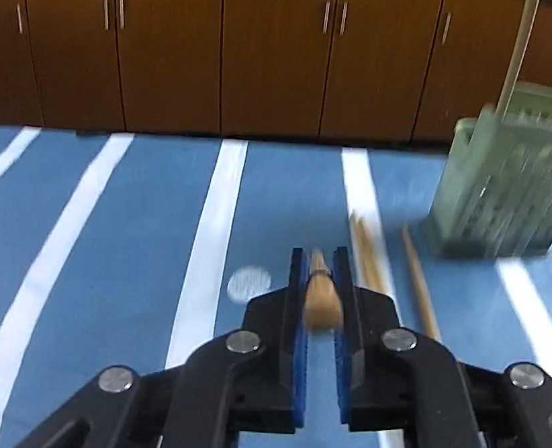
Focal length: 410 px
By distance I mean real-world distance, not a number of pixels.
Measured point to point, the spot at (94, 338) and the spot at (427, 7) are 142.0 centimeters apart.
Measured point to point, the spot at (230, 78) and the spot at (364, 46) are 49.1 centimeters apart.
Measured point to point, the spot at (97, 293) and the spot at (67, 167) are 17.5 centimeters apart.
